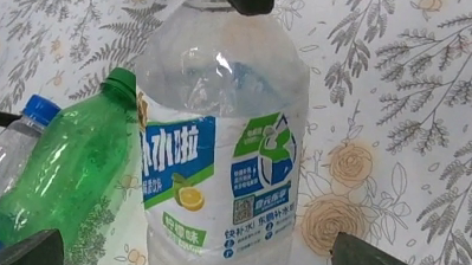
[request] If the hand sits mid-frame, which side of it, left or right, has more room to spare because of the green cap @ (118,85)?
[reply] right
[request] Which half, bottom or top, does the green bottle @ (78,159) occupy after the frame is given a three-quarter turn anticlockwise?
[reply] top
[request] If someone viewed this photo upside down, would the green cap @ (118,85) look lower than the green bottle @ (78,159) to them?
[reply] yes
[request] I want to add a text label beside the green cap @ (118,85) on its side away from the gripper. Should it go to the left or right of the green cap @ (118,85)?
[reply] left
